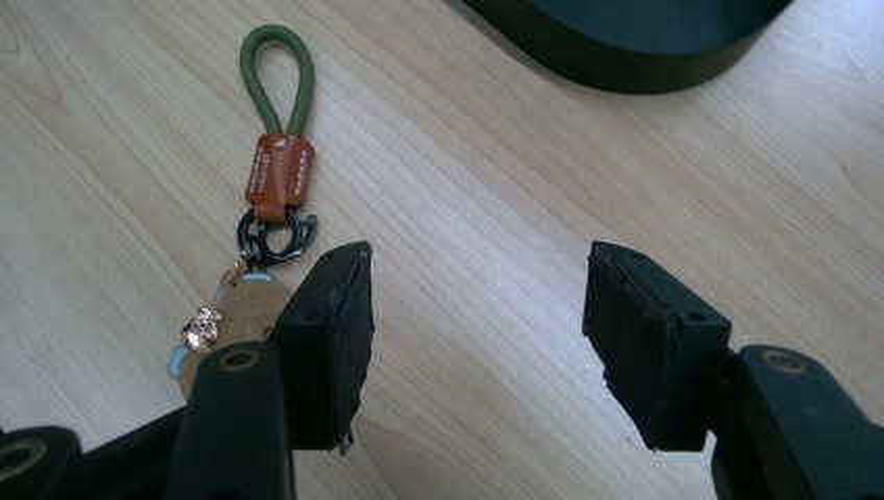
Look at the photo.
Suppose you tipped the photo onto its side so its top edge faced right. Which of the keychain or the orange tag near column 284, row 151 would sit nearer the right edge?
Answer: the orange tag
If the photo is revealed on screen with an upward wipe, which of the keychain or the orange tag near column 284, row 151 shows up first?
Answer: the keychain
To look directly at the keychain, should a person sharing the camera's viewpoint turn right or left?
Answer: left
